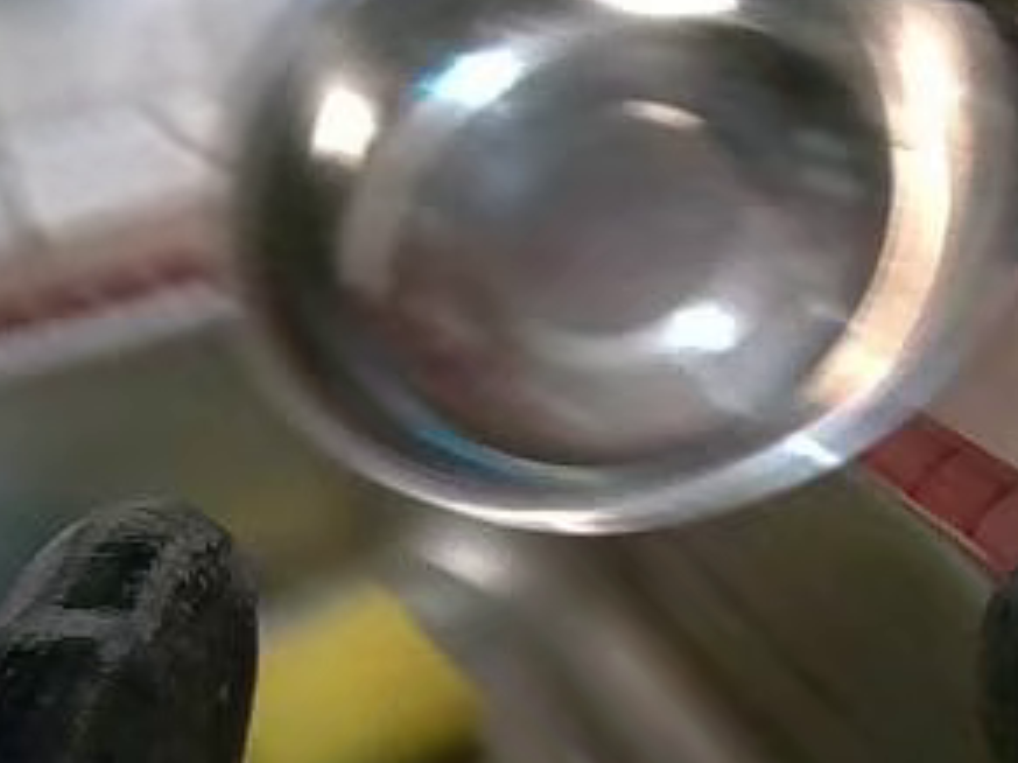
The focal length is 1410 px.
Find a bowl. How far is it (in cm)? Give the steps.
Pixel: (617, 225)
Opposite edges: (280, 35), (936, 382)
Apparent size = sqrt((936 - 280)^2 + (382 - 35)^2) = 742 px
Actual size: about 13.5 cm
Distance from the camera = focal length * actual size / apparent size = 1410 * 13.5 / 742 = 25.7 cm
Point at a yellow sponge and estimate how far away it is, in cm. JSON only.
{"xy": [358, 705], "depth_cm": 47.5}
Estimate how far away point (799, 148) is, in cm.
26.2
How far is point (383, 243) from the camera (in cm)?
27.1
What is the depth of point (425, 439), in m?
0.254
